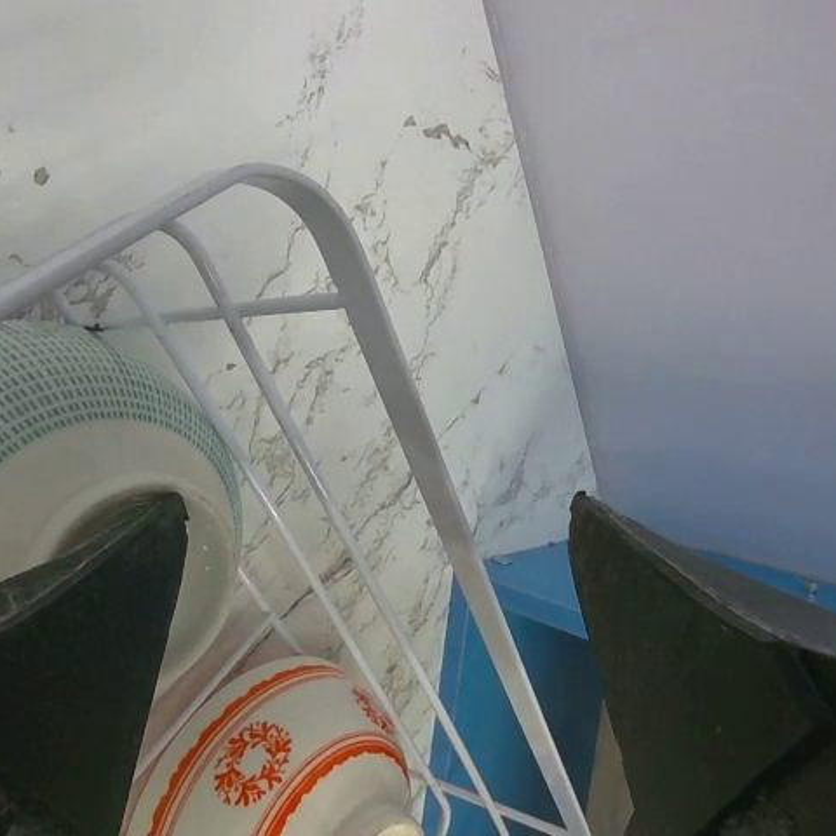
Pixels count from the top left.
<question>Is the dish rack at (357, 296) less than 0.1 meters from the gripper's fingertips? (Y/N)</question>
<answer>Y</answer>
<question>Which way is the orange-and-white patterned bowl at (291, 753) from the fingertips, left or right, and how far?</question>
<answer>Centering the tool tip on the orange-and-white patterned bowl calls for a sideways translation of 0.028 meters to the left.</answer>
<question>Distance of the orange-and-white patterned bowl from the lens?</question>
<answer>The image puts the orange-and-white patterned bowl at a depth of 0.217 meters.</answer>
